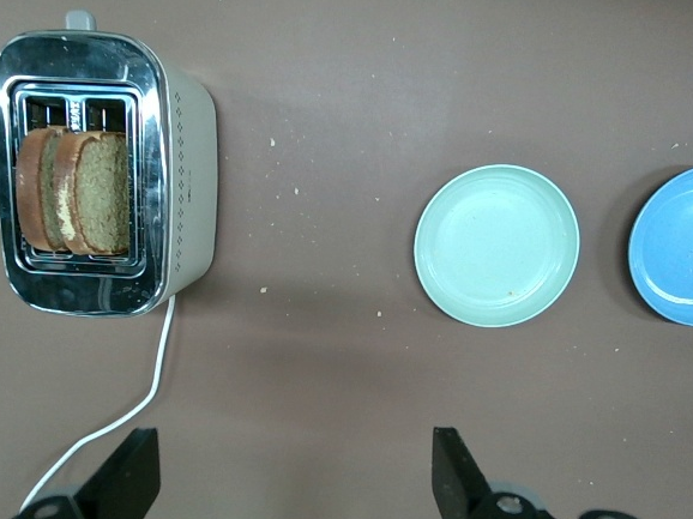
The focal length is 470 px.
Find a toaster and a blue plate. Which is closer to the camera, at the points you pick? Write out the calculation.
Toaster: at (76, 77), depth ≈ 38.4 cm
Blue plate: at (667, 243), depth ≈ 55.8 cm
Compare the depths: 38.4 < 55.8
Closer to the camera: toaster
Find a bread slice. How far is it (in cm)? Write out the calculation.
Location: (91, 160)
Edges: (91, 132), (91, 253)
Size in pixels = 253 − 132 = 121 px
Real size ≈ 10.0 cm
Depth = focal length × real size ÷ size in pixels = 470 × 10.0 ÷ 121 = 38.8 cm
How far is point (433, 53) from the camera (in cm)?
54.2
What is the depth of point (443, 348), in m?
0.601
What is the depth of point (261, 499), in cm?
64.8
